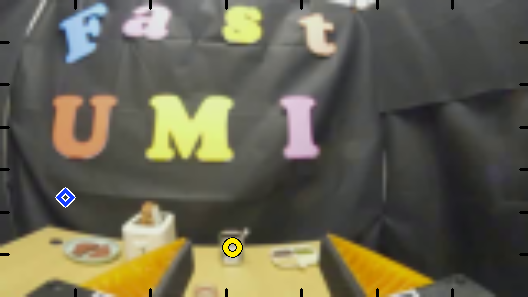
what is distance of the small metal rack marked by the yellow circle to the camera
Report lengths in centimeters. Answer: about 72.9 centimeters
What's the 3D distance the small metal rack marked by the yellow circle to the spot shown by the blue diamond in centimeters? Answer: about 76.2 centimeters
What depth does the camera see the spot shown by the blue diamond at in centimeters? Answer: about 84.5 centimeters
